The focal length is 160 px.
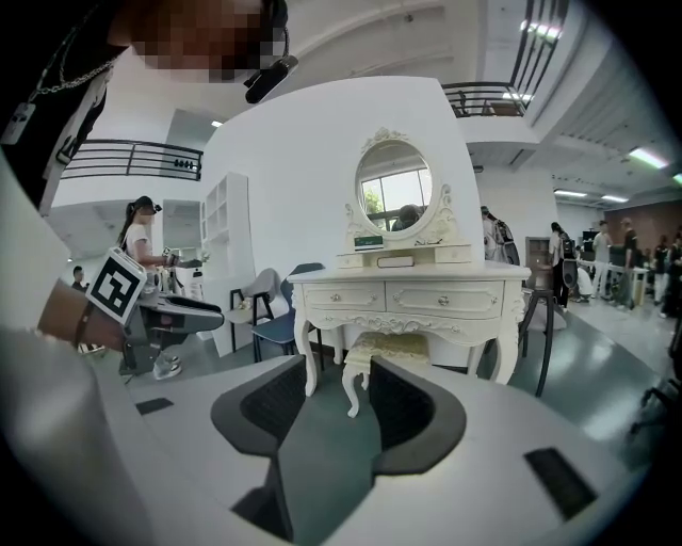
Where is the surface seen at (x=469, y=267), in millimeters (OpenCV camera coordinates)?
(496, -34, 517)

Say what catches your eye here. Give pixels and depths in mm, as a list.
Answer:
- stool (385, 350): 652 mm

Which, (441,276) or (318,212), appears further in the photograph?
(318,212)

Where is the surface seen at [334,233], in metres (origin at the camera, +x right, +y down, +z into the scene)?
(-0.036, -0.298, 1.093)

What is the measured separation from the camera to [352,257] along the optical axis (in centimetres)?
91.8

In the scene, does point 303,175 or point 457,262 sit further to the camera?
point 303,175

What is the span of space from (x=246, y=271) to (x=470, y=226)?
195.5 cm

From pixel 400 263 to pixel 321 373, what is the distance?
99.0cm

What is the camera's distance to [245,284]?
162.7 cm

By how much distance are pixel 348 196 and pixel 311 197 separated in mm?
331

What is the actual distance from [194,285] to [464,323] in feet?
6.85

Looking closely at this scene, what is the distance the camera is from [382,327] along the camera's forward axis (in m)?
0.60

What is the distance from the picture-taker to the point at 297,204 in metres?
1.22

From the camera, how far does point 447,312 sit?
466mm

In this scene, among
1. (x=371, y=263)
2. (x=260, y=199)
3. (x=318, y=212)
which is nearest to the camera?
(x=371, y=263)

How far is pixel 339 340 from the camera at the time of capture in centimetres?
120.6

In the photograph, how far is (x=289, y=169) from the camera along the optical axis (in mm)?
1212

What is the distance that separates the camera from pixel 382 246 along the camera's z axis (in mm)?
847
